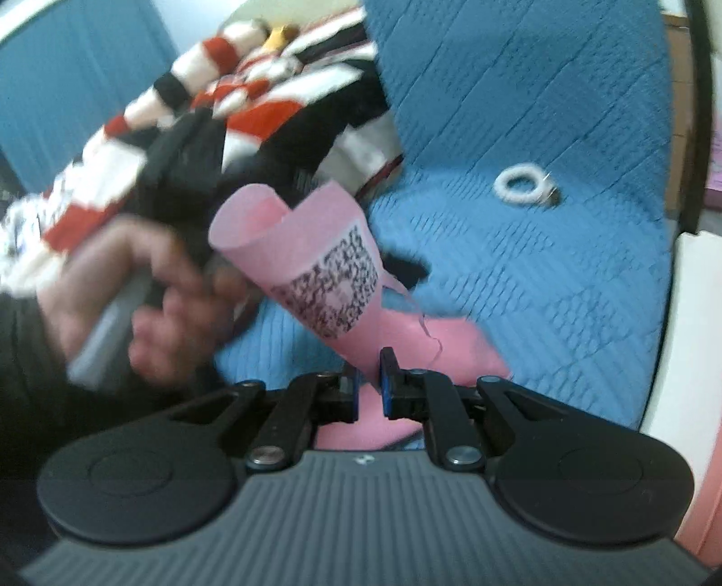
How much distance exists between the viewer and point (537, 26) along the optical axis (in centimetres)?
23.1

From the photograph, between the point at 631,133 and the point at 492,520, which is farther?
the point at 631,133

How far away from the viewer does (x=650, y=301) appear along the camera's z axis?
0.207 metres

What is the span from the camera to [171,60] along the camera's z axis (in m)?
2.026

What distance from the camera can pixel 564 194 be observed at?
0.334 metres

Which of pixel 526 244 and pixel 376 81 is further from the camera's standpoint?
pixel 376 81

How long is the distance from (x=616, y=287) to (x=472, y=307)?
5.44 inches

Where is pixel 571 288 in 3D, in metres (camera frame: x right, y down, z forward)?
(0.181, 0.013, 0.253)

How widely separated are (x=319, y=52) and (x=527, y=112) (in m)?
0.839

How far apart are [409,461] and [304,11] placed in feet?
5.405

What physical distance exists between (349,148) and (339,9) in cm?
106.9

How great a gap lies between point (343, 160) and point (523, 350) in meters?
0.326

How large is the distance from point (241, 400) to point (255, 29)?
1160 mm

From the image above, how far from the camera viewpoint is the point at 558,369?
0.207 m

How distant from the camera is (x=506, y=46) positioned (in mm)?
273

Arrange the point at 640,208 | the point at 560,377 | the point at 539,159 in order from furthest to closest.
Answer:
1. the point at 539,159
2. the point at 640,208
3. the point at 560,377

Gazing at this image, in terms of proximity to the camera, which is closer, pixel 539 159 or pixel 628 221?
pixel 628 221

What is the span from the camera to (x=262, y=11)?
1.249 metres

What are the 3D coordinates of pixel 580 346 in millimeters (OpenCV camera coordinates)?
(163, 56, 212)

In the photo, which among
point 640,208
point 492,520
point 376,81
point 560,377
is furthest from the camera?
point 376,81

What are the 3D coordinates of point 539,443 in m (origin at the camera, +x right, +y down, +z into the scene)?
(0.035, 0.035, 0.054)

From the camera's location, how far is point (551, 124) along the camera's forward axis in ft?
1.000

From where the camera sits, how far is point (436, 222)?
0.384m
